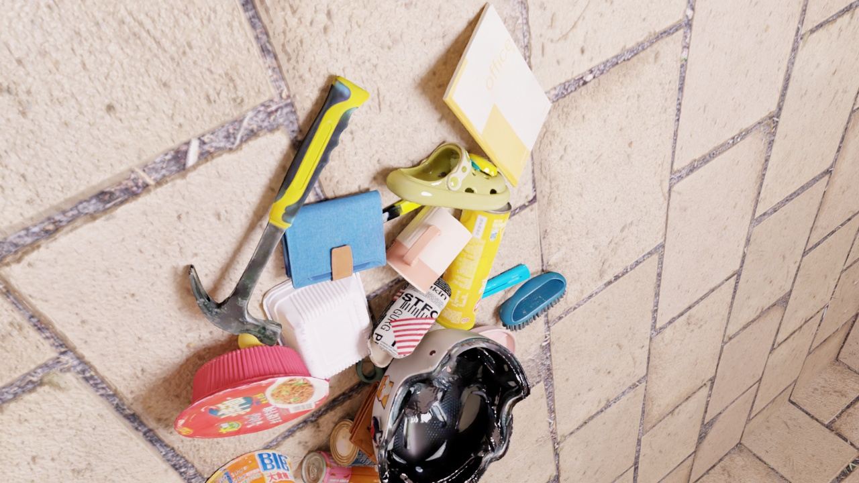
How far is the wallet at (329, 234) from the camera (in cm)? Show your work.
Edges: (283, 250), (383, 229)
Physical size ~ 13.0 cm
Size in the image = sqrt((383 - 283)**2 + (250 - 229)**2) = 102 px
Focal length ~ 620 px
Depth = focal length * physical size / size in the image = 620 * 13.0 / 102 = 79.0 cm
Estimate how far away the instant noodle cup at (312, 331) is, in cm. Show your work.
Edges: (265, 315), (370, 315)
Physical size ~ 14.4 cm
Size in the image = 370 - 265 = 105 px
Depth = focal length * physical size / size in the image = 620 * 14.4 / 105 = 85.0 cm
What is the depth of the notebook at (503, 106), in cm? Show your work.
Edges: (487, 4), (515, 186)
Physical size ~ 24.3 cm
Size in the image = sqrt((515 - 487)**2 + (186 - 4)**2) = 184 px
Depth = focal length * physical size / size in the image = 620 * 24.3 / 184 = 81.9 cm
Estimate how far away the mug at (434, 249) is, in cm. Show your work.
Edges: (452, 215), (400, 275)
Physical size ~ 11.0 cm
Size in the image = sqrt((452 - 400)**2 + (275 - 215)**2) = 79 px
Depth = focal length * physical size / size in the image = 620 * 11.0 / 79 = 86.3 cm
